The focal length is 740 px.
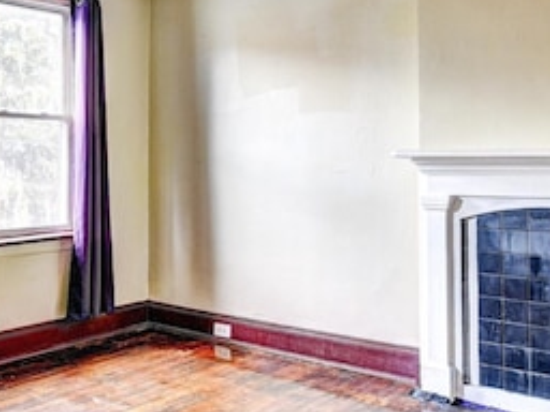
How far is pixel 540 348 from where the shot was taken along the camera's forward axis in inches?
147

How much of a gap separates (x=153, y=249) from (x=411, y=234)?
206cm

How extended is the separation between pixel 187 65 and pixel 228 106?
1.59 ft

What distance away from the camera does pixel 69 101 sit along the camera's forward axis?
15.9ft

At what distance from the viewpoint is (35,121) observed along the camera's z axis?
465cm

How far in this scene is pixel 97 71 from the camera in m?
4.84

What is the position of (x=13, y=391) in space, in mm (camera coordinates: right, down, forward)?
(-1422, 1008, 3937)

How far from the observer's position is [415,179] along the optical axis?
426 cm

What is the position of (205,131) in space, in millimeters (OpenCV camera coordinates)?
(-502, -527, 5178)

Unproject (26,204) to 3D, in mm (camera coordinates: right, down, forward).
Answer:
(-1610, -6, 4631)

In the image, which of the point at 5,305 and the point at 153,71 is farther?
the point at 153,71

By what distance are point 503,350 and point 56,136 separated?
297 centimetres

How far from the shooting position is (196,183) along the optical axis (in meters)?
5.24

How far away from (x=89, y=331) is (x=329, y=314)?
5.43 feet

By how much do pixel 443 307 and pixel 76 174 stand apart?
7.96 feet

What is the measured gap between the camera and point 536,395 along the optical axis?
12.3 feet

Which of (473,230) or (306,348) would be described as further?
(306,348)

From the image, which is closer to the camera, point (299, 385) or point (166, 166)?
point (299, 385)

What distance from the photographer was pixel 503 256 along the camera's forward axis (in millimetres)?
3836

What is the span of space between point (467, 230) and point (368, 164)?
760 mm

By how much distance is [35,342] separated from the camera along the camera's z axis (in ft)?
15.1
